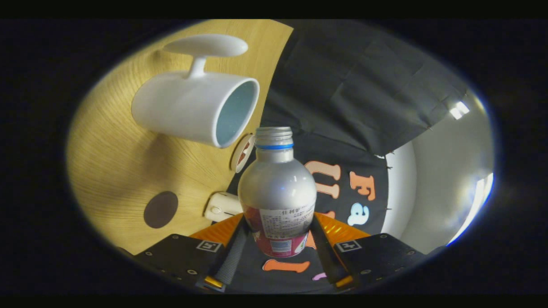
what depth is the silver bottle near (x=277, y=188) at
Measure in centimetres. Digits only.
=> 9.5
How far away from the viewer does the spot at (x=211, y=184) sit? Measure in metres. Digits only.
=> 0.488
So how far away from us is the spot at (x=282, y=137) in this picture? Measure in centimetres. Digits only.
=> 10.0
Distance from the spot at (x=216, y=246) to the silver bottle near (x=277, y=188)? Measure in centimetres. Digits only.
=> 6.0
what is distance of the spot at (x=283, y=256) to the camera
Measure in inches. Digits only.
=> 4.7
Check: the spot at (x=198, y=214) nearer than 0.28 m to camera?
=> No
